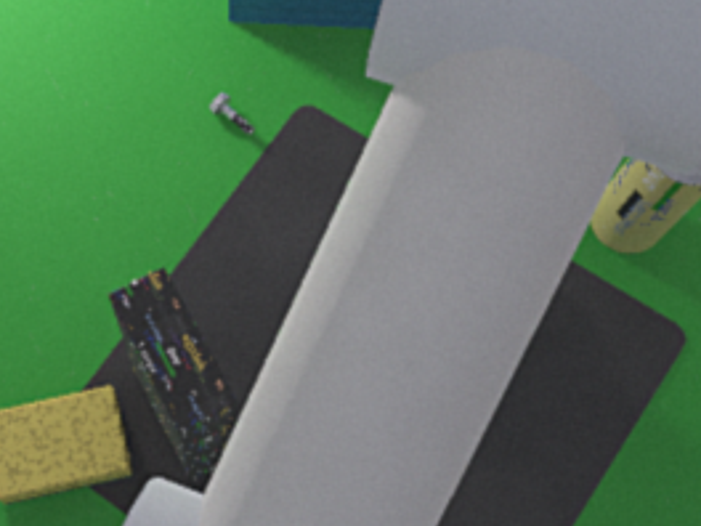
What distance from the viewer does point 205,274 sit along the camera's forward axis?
0.844 m

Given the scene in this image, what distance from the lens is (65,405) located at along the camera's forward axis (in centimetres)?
77.0

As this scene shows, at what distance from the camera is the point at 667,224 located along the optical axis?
0.829 m

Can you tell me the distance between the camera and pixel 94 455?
76.0 cm

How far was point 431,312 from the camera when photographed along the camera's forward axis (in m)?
0.348

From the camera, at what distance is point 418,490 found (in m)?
0.358
